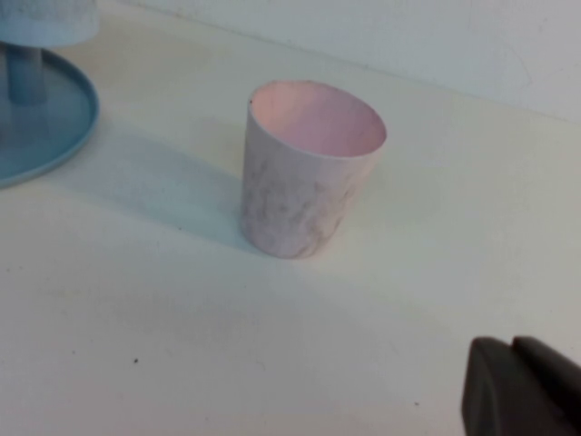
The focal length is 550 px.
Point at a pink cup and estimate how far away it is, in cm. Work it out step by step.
Position in the image: (315, 140)
Endpoints: (306, 256), (320, 84)
Apparent size = sqrt((320 - 306)^2 + (256 - 84)^2) = 173 px
Physical size: about 10.4 cm
Depth = focal length * physical size / apparent size = 550 * 10.4 / 173 = 33.1 cm
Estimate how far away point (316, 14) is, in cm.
56.4
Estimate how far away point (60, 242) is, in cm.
30.3
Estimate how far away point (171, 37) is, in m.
0.527
